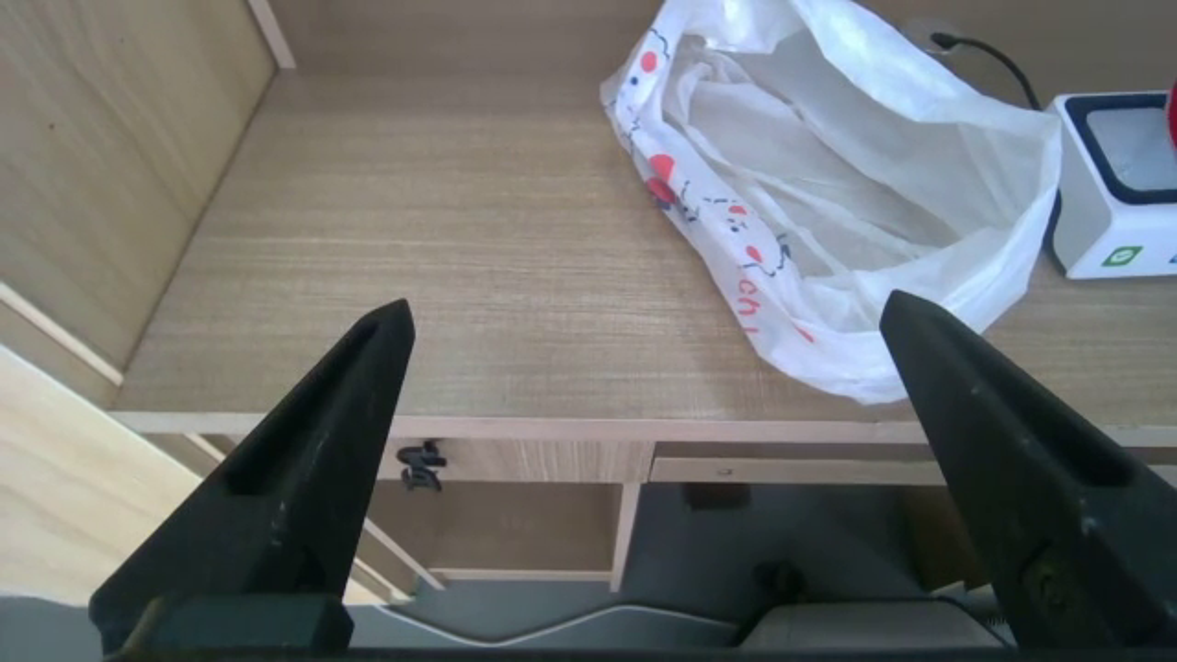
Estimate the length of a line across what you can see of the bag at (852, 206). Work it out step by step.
Actual size ≈ 28.5 cm
Opposite edges: (618, 73), (1016, 299)
Size in pixels = √((1016 − 618)² + (299 − 73)²) = 458 px
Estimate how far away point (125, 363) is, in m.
0.352
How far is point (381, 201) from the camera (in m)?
0.421
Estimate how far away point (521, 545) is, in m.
0.863
